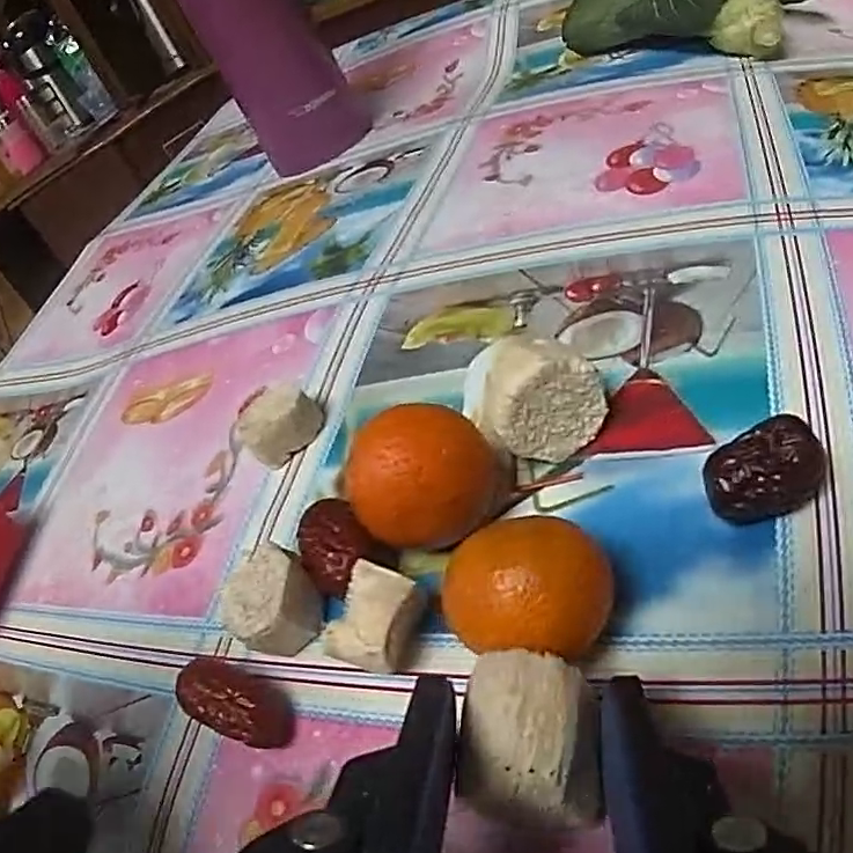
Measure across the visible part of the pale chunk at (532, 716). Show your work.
Real size ≈ 2.8 cm
Edge pixels: (530, 822), (534, 653)
Apparent size = √((534 − 530)² + (822 − 653)²) = 169 px
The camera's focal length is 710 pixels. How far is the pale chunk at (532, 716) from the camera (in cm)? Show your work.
Depth = focal length × real size / apparent size = 710 × 2.8 / 169 = 11.8 cm
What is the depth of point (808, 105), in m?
0.238
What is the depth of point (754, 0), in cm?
25.6
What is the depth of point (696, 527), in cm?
14.6
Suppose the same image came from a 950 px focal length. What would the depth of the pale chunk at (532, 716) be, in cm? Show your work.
Depth = focal length × real size / apparent size = 950 × 2.8 / 169 = 15.7 cm
